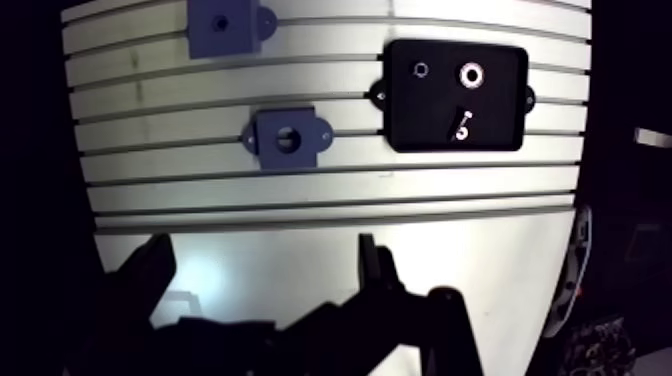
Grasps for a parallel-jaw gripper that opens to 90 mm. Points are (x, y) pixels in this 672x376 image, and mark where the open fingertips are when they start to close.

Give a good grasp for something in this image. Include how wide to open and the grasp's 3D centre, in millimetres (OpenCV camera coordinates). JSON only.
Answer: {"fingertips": [[465, 95], [472, 55]], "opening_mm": 55, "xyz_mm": [185, -166, 476]}

